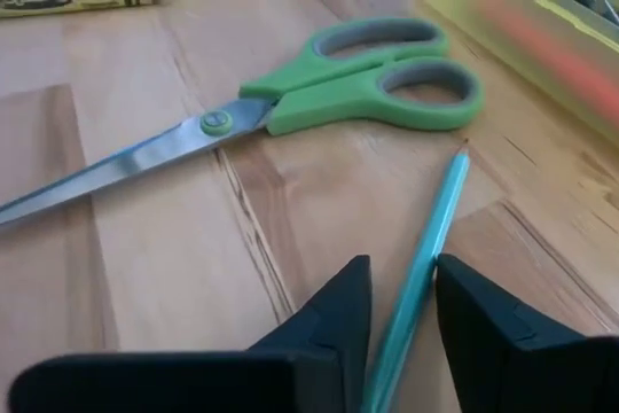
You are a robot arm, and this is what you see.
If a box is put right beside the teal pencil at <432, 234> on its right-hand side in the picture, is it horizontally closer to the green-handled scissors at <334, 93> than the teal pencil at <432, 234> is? no
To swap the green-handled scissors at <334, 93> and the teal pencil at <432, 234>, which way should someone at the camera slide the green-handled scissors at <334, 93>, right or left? right
